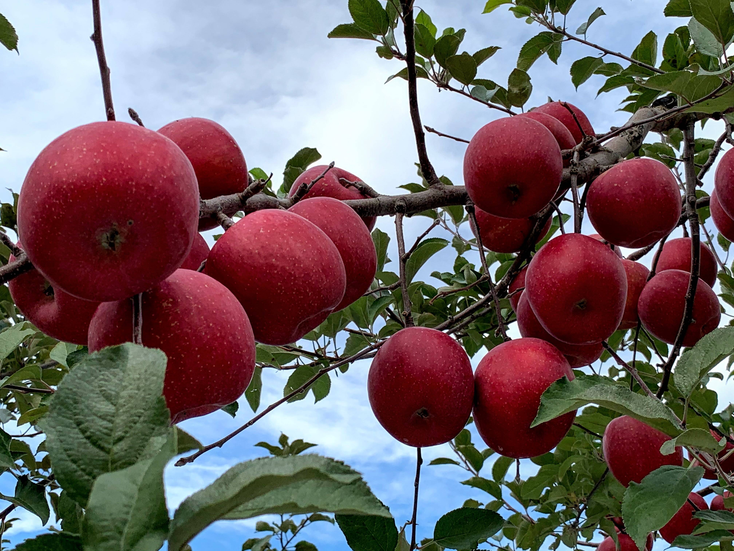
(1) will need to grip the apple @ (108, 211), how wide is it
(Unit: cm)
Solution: 7.9 cm.
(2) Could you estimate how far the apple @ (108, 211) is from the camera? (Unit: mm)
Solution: 391 mm.
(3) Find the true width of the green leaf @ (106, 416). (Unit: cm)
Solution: 4.3 cm.
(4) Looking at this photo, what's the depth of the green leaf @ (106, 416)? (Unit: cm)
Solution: 31.5 cm.
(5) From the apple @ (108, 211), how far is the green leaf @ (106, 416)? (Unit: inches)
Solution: 4.4 in.
